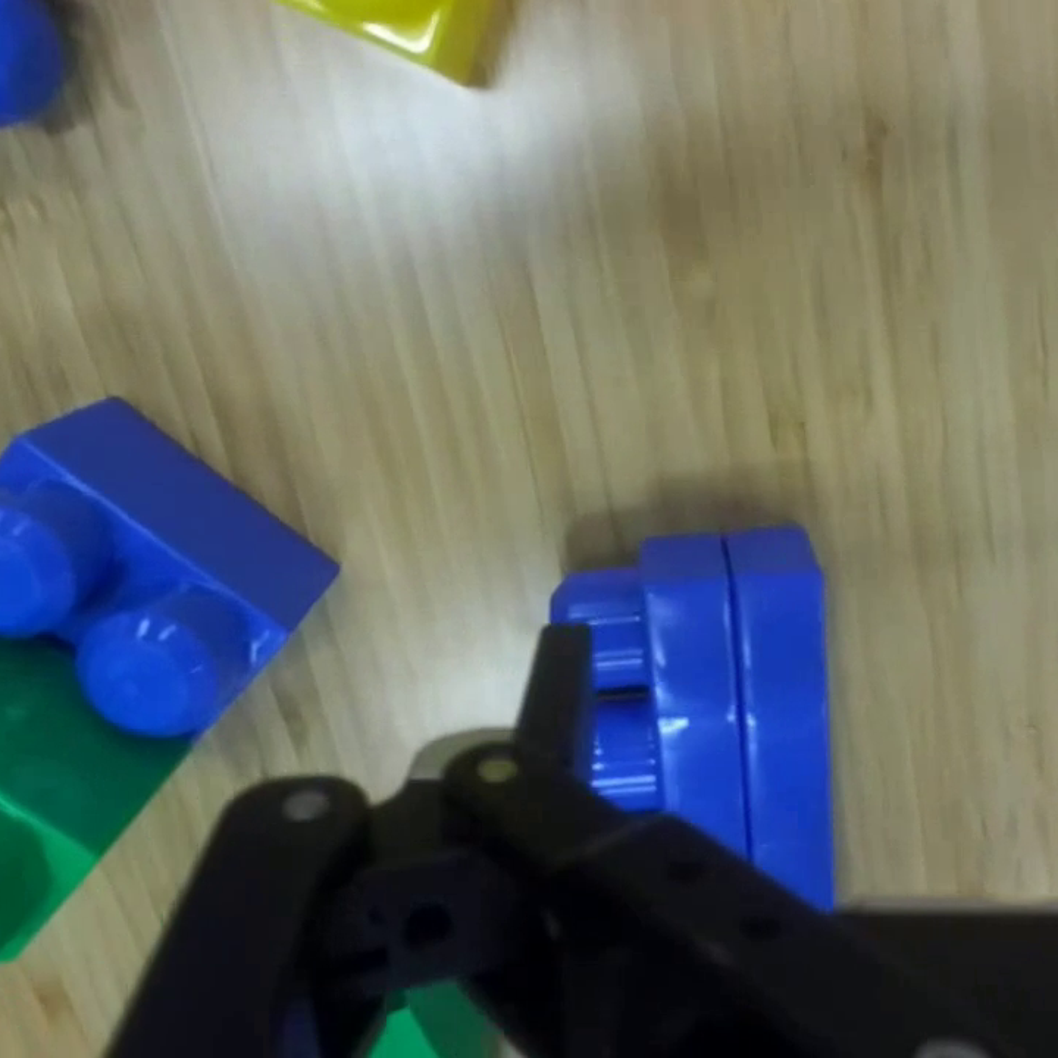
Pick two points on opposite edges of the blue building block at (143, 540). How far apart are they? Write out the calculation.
Real size ≈ 4.7 cm
Edge pixels: (66, 642), (203, 463)
Size in the image = √((203 - 66)² + (642 - 463)²) = 225 px
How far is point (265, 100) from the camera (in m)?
0.219
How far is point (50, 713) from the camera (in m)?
0.198
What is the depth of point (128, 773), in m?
0.202
